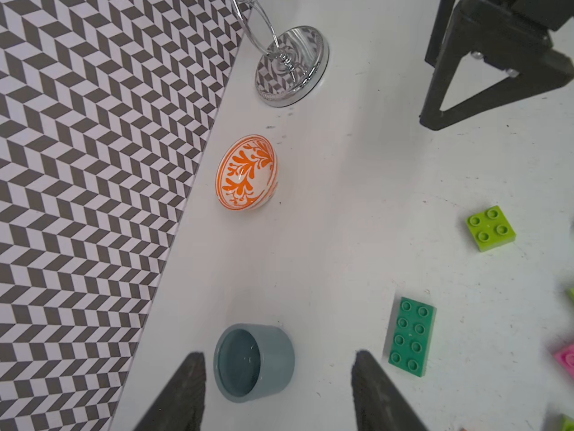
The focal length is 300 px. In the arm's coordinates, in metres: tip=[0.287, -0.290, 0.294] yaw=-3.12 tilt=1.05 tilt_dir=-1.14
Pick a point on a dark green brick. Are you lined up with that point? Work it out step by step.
Dark green brick: at (411, 336)
Spot straight below the gripper: (425, 349)
Error right in the picture ~ -0.012 m
Error up in the picture ~ 0.011 m
Picture right, in the arm's axes = (cos(yaw), sin(yaw)) = (cos(-3.12), sin(-3.12)) = (-1.000, -0.022)
Picture up, in the arm's axes = (-sin(yaw), cos(yaw)) = (0.022, -1.000)
Move = error right * picture right + error up * picture up = -0.012 * (-1.000, -0.022) + 0.011 * (0.022, -1.000) = (0.012, -0.011) m
New position = tip + move = (0.287, -0.290) + (0.012, -0.011) = (0.299, -0.301) m
Distance to move = sqrt(0.012**2 + (-0.011)**2) = 0.016 m
Lined up (within 0.02 m)? 0.016 < 0.02, so yes
